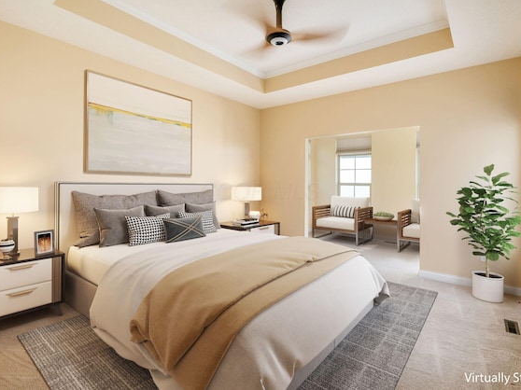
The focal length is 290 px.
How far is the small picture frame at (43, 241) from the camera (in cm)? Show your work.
Endpoints: (43, 230), (43, 255)
Actual size ≈ 22.7 cm
Size in the image = 255 − 230 = 25 px
Distance from the camera = focal length × actual size ÷ size in the image = 290 × 22.7 ÷ 25 = 263.3 cm
